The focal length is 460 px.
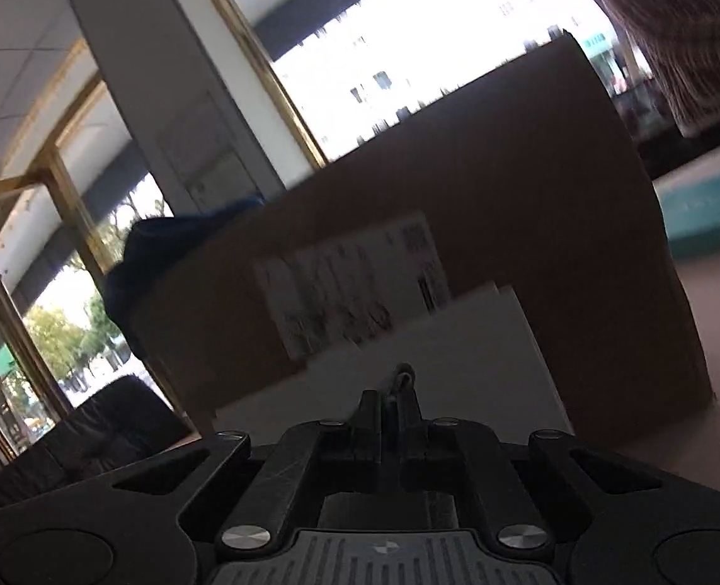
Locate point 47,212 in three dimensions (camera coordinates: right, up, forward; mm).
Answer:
(-2315, 586, 2905)

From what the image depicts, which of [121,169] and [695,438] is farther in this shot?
[121,169]

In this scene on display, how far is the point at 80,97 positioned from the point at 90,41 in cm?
79.4

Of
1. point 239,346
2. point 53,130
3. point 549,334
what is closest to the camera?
point 549,334

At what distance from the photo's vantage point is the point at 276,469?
7.8 centimetres

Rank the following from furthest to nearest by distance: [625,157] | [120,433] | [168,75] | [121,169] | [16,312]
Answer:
[121,169] > [16,312] > [120,433] > [168,75] > [625,157]

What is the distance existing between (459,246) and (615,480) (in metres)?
0.221

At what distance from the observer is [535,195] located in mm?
259

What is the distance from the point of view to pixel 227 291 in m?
0.341

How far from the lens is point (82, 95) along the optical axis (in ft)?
7.512

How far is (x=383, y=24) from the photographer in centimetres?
283.5

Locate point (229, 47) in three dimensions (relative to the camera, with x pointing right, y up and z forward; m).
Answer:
(-0.556, 1.021, 1.738)

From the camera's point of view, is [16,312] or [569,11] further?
[569,11]

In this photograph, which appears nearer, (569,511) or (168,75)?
(569,511)

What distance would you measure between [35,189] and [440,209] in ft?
11.221

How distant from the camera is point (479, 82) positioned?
24.8 centimetres

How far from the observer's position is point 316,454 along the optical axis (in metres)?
0.087

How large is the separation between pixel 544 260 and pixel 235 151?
158.0 cm

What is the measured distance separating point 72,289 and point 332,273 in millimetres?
3586

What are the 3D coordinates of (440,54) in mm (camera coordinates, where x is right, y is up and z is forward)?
(517, 1576, 2814)

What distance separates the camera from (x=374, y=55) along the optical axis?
2914 mm

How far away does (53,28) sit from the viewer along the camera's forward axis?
1.819 metres

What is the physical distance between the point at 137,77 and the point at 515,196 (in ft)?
6.289
